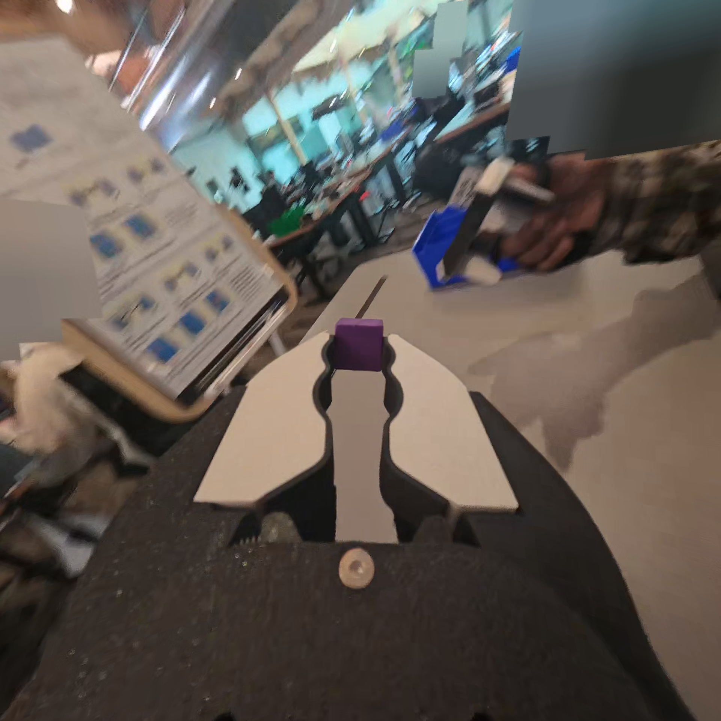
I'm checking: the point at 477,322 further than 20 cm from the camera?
Yes.
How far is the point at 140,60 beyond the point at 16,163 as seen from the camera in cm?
About 372.5 cm.
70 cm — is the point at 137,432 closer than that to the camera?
No.
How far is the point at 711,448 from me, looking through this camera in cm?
About 26.5 cm.
